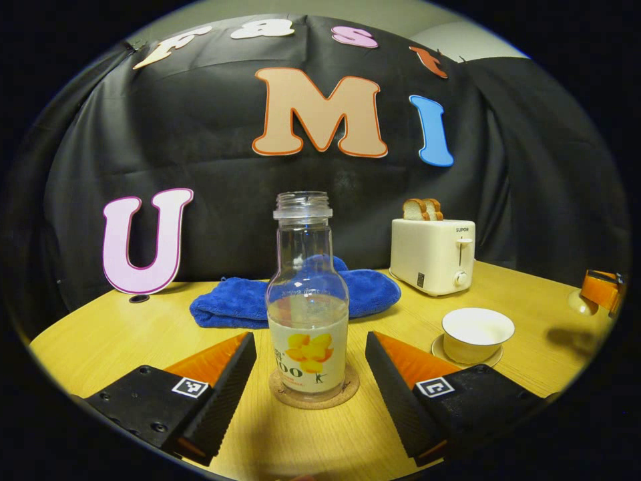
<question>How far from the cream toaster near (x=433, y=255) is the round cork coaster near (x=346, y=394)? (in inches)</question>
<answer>Roughly 12.1 inches.</answer>
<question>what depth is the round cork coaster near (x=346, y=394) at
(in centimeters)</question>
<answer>Roughly 14.2 centimeters.</answer>
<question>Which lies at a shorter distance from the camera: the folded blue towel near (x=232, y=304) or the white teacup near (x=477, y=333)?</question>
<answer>The white teacup.</answer>
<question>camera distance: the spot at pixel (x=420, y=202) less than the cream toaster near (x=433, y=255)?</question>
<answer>No.</answer>
